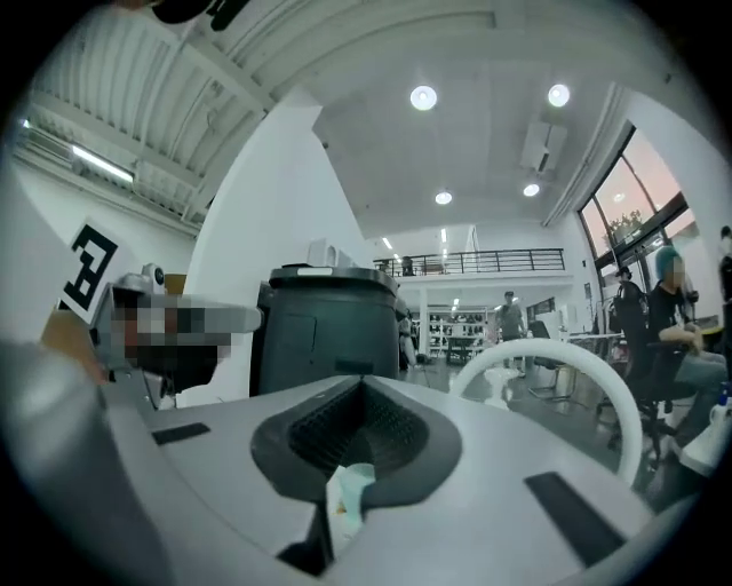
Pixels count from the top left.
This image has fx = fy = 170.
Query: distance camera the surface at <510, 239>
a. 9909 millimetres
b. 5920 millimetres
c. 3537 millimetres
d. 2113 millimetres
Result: c
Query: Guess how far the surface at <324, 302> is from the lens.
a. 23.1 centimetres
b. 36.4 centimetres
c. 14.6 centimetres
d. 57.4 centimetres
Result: d
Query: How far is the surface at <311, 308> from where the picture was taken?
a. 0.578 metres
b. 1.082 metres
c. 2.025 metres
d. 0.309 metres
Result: a
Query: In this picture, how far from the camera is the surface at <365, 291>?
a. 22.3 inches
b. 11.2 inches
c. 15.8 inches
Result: a
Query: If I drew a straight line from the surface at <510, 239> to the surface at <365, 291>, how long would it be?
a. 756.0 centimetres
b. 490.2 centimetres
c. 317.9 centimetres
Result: b
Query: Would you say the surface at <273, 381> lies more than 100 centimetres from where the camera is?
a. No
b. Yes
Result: a
